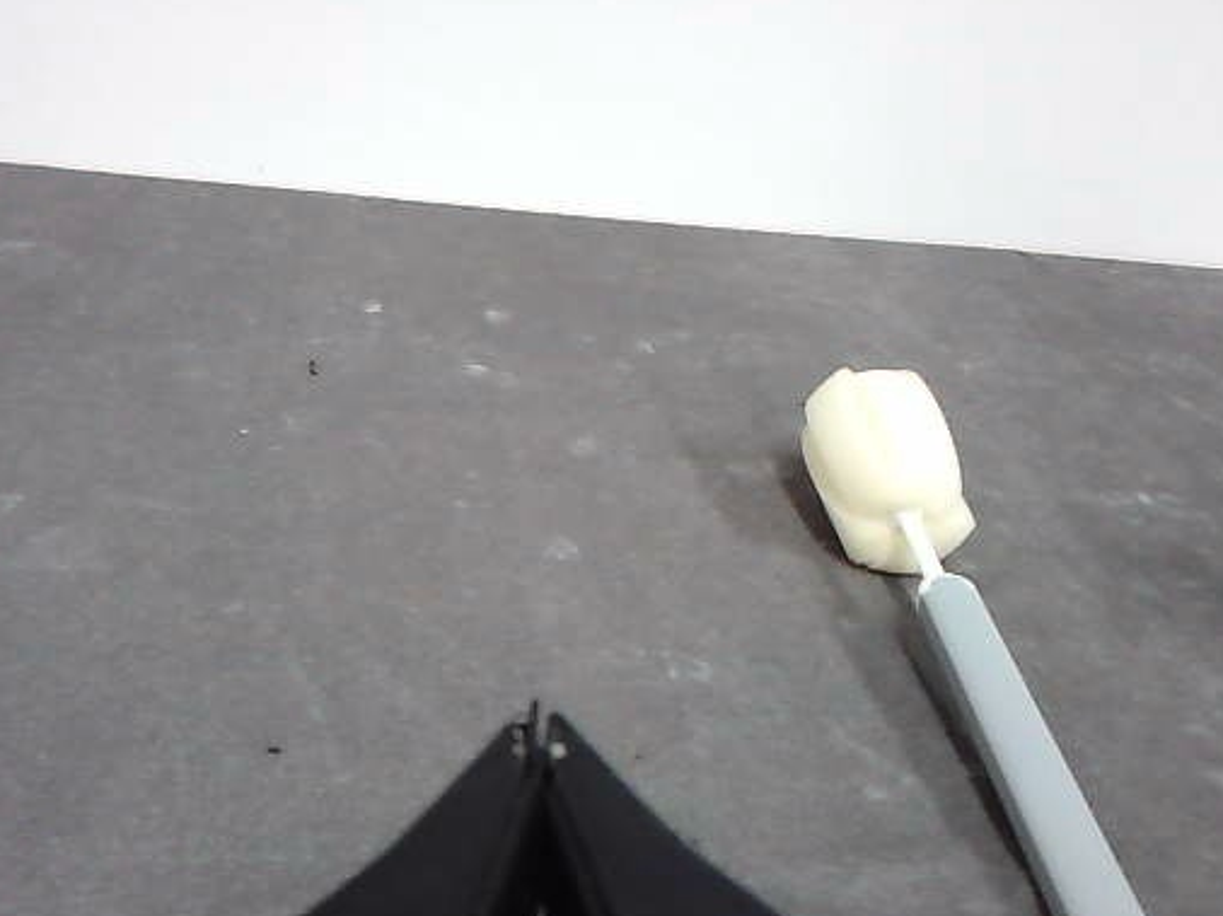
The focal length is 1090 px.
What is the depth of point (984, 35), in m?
0.702
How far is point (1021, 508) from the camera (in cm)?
46.9
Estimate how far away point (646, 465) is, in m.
0.457
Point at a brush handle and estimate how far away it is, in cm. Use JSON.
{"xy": [1096, 912], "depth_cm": 26.5}
